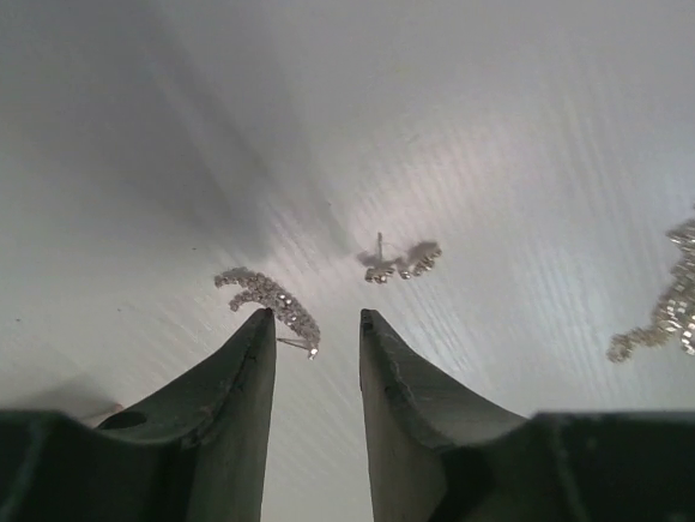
Distance of the point at [618, 7] from the lens?
[A] 7.1 centimeters
[B] 13.6 centimeters
B
The point at [212, 305] vs the point at [689, 397]: is the first one farther from the camera?
[A] No
[B] Yes
A
How far would I have to move to get from the point at [212, 305] to the point at [126, 213] in a straight line?
[A] 4.1 centimeters
[B] 8.8 centimeters
A
How far does the point at [26, 99] lie from the point of view of this shot?
[A] 5.0 centimeters
[B] 12.3 centimeters
[C] 7.9 centimeters
B
Could you estimate how far the point at [126, 213] is from the camera?
[A] 6.7 centimeters
[B] 14.4 centimeters
B
Checking: how far is the point at [338, 315] from my camera right now?
[A] 37.0 centimeters
[B] 17.7 centimeters
B
what is distance of the point at [119, 382] to the camera
[A] 17.7 centimeters
[B] 132.4 centimeters
[C] 67.8 centimeters
[D] 34.7 centimeters
A
Distance, the point at [618, 7] to the point at [119, 382]?
[A] 41.9 centimeters
[B] 19.0 centimeters
[C] 12.8 centimeters
[D] 28.2 centimeters
B
